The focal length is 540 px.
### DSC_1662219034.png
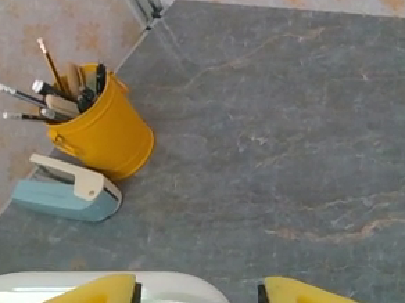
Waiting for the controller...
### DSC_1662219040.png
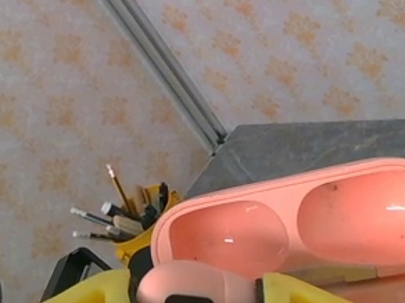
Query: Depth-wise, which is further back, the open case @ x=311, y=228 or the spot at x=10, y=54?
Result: the spot at x=10, y=54
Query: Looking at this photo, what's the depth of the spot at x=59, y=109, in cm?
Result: 81.1 cm
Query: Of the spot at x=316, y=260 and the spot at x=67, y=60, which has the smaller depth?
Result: the spot at x=316, y=260
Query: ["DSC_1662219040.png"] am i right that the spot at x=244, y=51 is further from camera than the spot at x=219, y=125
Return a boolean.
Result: false
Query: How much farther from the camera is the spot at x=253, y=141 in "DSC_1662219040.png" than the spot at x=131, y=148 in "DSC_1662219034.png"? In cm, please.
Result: 22.5 cm
